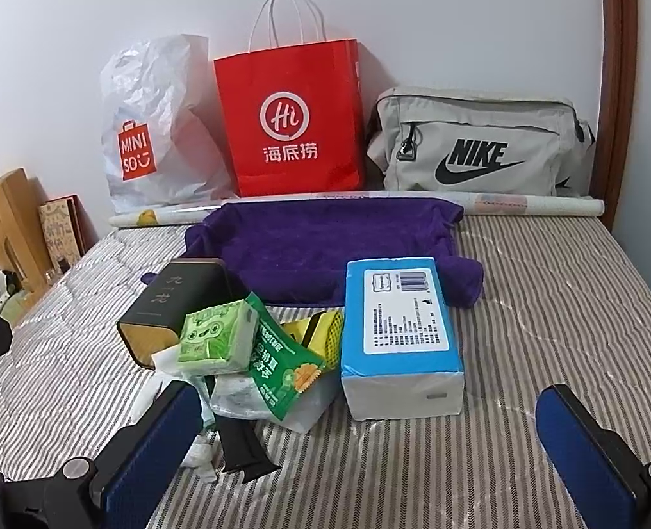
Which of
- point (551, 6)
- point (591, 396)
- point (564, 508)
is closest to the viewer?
point (564, 508)

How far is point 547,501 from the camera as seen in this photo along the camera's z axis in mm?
209

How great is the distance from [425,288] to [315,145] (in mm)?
383

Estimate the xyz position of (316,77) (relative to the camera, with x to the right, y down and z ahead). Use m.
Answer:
(-0.019, -0.295, 0.578)

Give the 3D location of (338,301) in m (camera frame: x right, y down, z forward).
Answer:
(0.014, 0.040, 0.428)

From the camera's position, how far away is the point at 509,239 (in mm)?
512

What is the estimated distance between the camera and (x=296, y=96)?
0.598 m

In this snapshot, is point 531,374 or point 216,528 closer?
point 216,528

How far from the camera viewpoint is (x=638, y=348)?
303mm

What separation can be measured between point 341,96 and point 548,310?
1.444 ft

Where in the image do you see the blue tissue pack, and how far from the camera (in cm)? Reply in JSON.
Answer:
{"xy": [398, 336], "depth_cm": 29.4}

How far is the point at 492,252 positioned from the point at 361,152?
29.3 cm

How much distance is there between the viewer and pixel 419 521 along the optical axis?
0.220m

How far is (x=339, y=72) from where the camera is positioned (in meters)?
0.568

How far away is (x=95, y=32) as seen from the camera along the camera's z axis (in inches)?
26.15

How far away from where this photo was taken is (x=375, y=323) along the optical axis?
0.310 metres

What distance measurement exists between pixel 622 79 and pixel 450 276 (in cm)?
56.3

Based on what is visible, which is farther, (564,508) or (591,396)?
(591,396)
